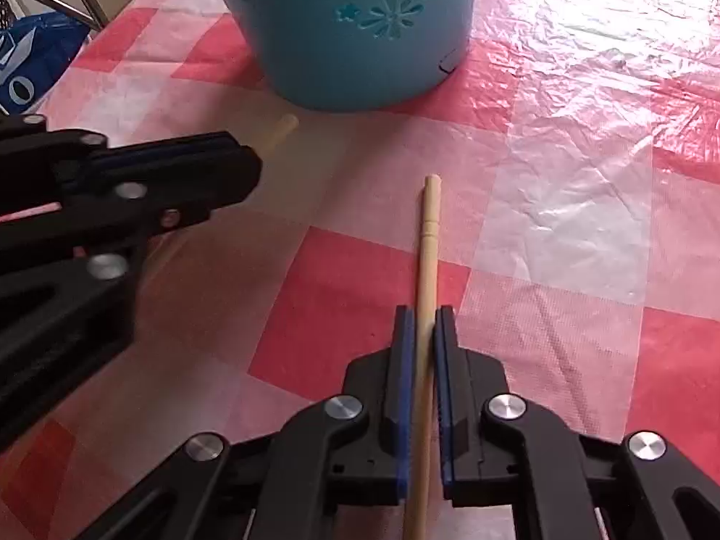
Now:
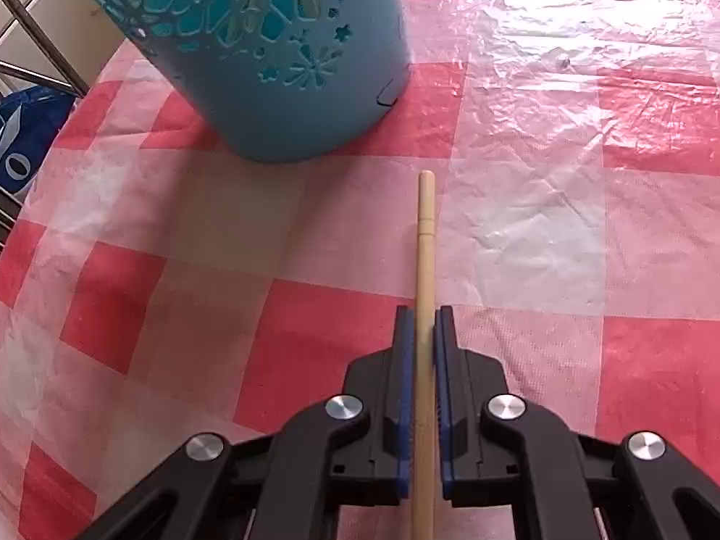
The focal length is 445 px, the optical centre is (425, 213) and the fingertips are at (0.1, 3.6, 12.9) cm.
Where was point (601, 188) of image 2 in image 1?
[648, 186]
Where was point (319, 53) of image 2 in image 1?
[402, 3]
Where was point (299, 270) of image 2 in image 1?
[339, 221]
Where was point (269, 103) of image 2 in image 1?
[336, 45]
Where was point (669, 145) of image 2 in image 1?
[711, 157]
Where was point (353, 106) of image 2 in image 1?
[416, 65]
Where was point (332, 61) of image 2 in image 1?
[410, 15]
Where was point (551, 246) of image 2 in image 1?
[599, 233]
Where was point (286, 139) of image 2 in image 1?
[341, 87]
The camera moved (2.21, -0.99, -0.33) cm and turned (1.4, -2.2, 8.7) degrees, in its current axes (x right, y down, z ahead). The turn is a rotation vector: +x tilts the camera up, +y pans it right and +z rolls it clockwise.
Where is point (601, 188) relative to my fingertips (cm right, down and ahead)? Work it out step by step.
In image 1: (648, 186)
Lens distortion: too large to triangulate
Depth: about 14.3 cm
Right of the camera: about 6.0 cm
Down from the camera: about -0.8 cm
From the fingertips = (right, down, depth) - fingertips = (6.0, -0.8, 14.3) - (0.1, 3.6, 12.9) = (5.9, -4.4, 1.4) cm
Would closing now pinch that exact spot? no
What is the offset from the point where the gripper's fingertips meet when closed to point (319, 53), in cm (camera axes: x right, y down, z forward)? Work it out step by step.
In image 1: (402, 3)
Lens distortion: large, but it has little effect on this depth
Without the rotation = (402, 3) rotated by (-1.4, 2.2, -8.7) degrees = (389, 21)
Disparity in x = 389 - 319 = 70 px
Pixels from centre = 389 - 425 = -36 px
Depth = (focal length * move right - pixels from centre * move ahead) / disparity = (445 * 2.21 - (-36) * (-0.33)) / 70 = (983.45 - 11.88) / 70 = 971.57 / 70 = 13.9 cm
Right of the camera: about -3.5 cm
Down from the camera: about -5.3 cm
From the fingertips = (right, down, depth) - fingertips = (-3.5, -5.3, 13.9) - (0.1, 3.6, 12.9) = (-3.6, -8.9, 1.0) cm
Would closing now pinch that exact spot? no
